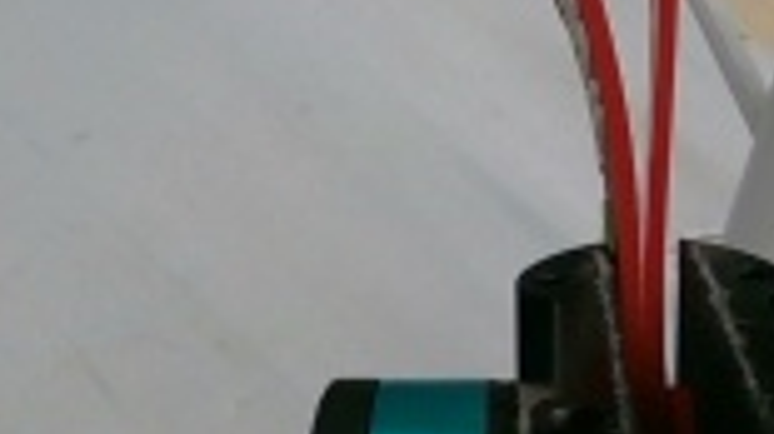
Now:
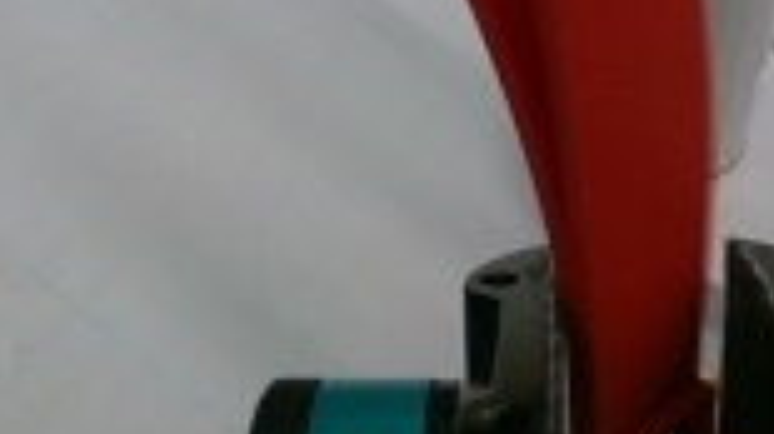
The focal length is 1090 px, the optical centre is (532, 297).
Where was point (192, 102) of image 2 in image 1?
[375, 248]
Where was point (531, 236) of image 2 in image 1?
hidden
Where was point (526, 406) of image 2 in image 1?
on the gripper
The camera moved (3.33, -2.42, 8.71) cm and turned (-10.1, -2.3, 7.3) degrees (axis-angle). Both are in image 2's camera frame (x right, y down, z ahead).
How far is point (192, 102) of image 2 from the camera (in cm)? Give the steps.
In image 1: (375, 248)
Lens distortion: small
Without the rotation = (375, 248) rotated by (10.1, 2.3, -7.3) degrees = (399, 71)
Parallax in x = 399 - 192 = 207 px
Pixels from centre = 399 - 532 = -133 px
Depth = (focal length · move right - pixels from centre · move ahead) / parallax = (1090 · 3.33 - (-133) · 8.71) / 207 = (3629.7 - (-1158.43)) / 207 = 4788.13 / 207 = 23.1 cm
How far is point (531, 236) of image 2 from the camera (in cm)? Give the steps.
In image 1: hidden, so can't triangulate
Depth ≈ 21.4 cm
